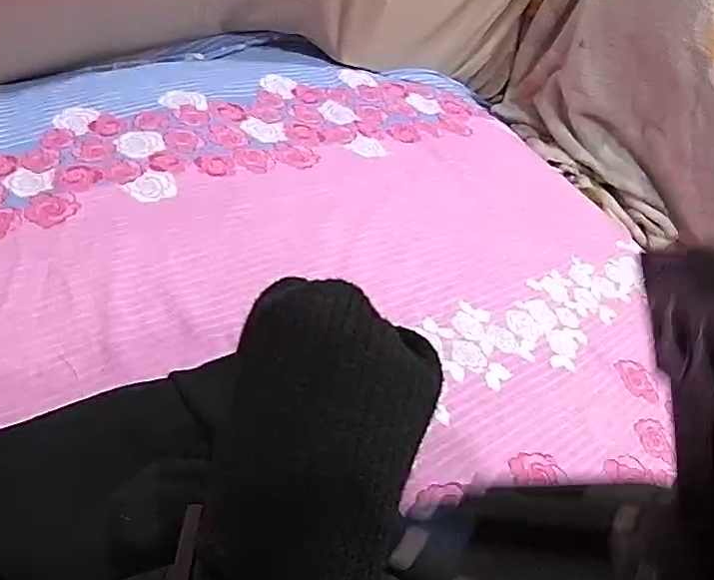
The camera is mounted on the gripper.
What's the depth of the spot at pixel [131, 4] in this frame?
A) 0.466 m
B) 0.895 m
A

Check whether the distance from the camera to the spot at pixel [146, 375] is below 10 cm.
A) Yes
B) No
B

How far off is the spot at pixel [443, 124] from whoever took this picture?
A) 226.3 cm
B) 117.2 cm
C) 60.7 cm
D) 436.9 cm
C

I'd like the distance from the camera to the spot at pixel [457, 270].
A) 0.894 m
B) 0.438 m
B

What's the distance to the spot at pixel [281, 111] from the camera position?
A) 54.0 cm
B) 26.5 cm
A

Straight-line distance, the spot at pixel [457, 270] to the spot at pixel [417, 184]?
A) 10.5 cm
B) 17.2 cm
A

